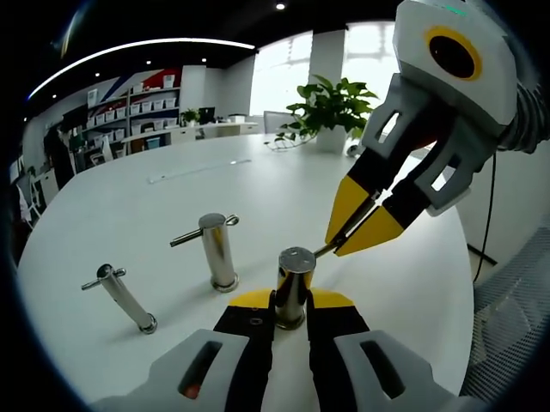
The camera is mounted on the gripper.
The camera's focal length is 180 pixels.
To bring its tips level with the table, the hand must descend 0.9 inches.
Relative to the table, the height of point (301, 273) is 2.4 inches.
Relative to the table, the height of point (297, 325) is 0.0 inches.
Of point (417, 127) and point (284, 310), point (417, 127) is higher.
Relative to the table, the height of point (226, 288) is 0.0 inches.
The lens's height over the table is 5.1 inches.
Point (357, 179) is 3.9 inches above the table.
